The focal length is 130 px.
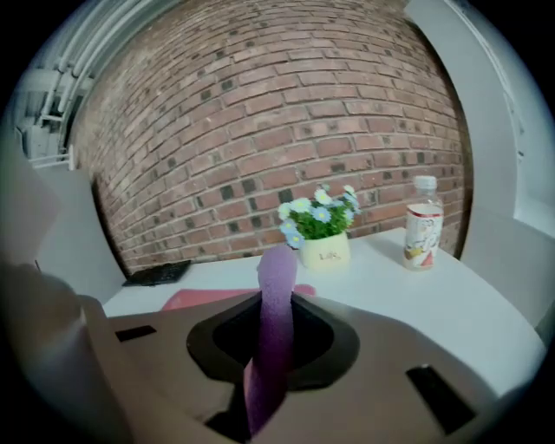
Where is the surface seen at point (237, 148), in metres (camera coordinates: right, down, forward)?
(-0.122, -0.236, 0.357)

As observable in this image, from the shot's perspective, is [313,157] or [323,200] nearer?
[323,200]

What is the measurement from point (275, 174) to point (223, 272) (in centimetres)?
34.6

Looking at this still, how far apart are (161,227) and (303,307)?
65.2 cm

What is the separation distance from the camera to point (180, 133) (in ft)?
1.118

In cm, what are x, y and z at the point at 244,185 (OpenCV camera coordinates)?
(-10.0, -12.7, 39.2)

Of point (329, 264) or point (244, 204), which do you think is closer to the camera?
point (329, 264)

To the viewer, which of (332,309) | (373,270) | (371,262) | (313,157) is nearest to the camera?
(332,309)

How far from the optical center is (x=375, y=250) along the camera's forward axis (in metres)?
0.299

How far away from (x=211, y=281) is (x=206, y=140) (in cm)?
44.7

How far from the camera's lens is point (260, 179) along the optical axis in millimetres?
384

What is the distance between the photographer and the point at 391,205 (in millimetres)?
374

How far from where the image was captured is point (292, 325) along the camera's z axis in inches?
3.37

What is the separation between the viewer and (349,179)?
1.195 feet

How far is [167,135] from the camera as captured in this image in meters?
0.341

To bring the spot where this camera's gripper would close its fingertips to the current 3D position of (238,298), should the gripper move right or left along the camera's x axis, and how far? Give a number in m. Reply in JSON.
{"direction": "left", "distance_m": 0.021}

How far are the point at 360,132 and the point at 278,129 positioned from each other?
0.830ft

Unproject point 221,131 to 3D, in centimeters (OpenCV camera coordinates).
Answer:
(-17.4, -29.6, 33.9)

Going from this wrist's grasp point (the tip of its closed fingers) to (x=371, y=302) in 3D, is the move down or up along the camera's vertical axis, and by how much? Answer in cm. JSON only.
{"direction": "down", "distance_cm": 7.6}

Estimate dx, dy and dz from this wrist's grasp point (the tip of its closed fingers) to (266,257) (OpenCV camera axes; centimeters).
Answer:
(-0.2, -2.6, 0.2)

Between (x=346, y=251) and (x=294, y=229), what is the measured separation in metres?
0.140

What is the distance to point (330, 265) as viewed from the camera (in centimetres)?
28.4

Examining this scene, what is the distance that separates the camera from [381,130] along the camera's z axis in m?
0.301

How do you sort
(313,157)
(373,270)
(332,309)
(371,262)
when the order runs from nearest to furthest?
(332,309)
(373,270)
(371,262)
(313,157)

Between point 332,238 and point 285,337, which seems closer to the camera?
point 285,337

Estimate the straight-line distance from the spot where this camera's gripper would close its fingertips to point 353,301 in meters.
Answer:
0.181

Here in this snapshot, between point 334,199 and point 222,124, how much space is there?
42.3cm
